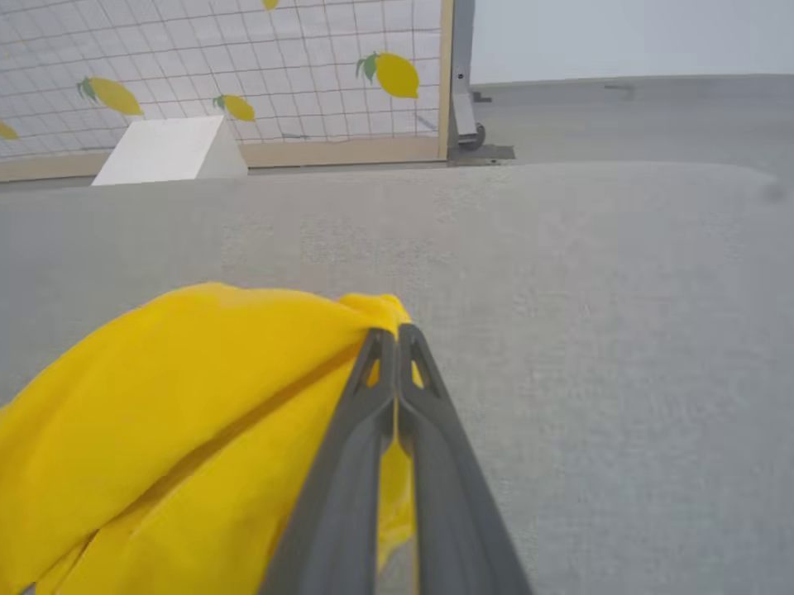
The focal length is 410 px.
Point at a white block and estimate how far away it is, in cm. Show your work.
Location: (168, 149)
Endpoints: (111, 153), (238, 145)
Apparent size = sqrt((238 - 111)^2 + (153 - 145)^2) = 127 px
True size: about 25.7 cm
Depth = focal length * true size / apparent size = 410 * 25.7 / 127 = 83.0 cm
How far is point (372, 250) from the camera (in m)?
0.33
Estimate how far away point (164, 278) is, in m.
0.33
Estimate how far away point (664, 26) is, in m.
0.84
